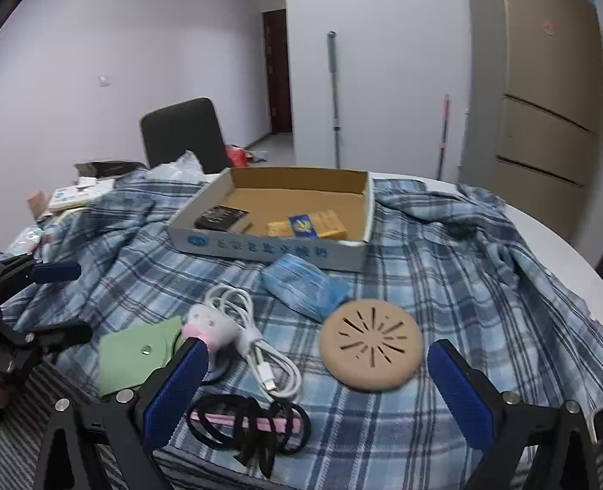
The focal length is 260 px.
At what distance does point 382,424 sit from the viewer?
0.141 meters

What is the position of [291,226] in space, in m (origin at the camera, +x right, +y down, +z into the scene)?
(-0.011, -0.022, 0.312)

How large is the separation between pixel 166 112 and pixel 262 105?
10.458 ft

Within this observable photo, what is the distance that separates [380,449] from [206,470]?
0.112 m

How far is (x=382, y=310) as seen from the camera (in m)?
0.205

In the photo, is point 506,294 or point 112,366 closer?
point 112,366

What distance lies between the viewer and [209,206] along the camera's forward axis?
387 mm

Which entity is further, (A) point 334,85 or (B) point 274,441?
(A) point 334,85

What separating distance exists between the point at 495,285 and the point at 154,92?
244.8 cm

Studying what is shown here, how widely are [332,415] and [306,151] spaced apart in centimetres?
147.3

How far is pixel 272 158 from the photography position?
3.032m

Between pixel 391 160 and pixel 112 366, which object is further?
pixel 391 160

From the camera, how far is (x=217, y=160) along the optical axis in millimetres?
1144

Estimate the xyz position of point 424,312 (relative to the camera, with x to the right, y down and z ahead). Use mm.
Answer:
(109, 59, 210)

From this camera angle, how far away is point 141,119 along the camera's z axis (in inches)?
35.39

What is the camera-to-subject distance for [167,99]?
1.861m

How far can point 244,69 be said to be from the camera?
2965 mm
